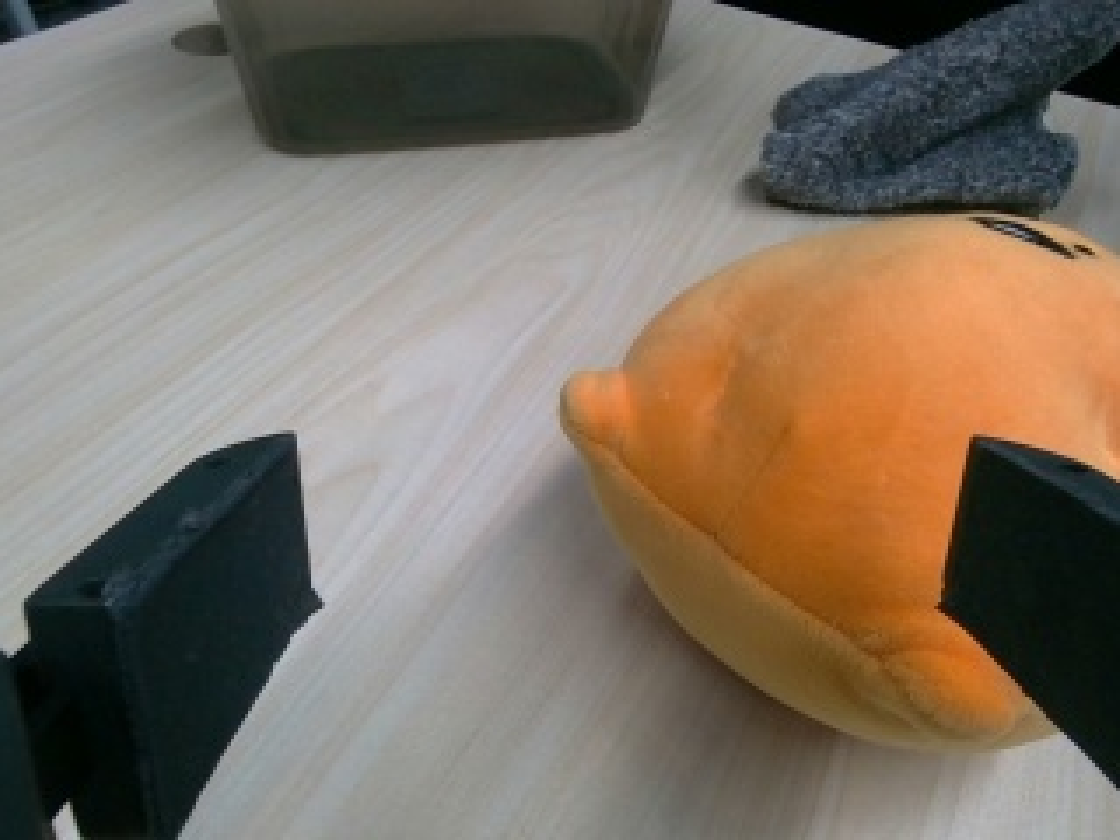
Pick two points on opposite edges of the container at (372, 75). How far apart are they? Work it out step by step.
Physical size ≈ 18.9 cm
Opposite edges: (243, 77), (649, 77)
Size in the image = 649 - 243 = 406 px
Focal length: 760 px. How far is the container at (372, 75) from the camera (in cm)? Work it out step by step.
Depth = focal length × physical size / size in the image = 760 × 18.9 / 406 = 35.4 cm
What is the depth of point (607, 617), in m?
0.210
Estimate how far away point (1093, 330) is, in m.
0.151
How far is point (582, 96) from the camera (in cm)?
37.2
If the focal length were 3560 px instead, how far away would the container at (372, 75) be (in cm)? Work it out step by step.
Depth = focal length × physical size / size in the image = 3560 × 18.9 / 406 = 165.7 cm
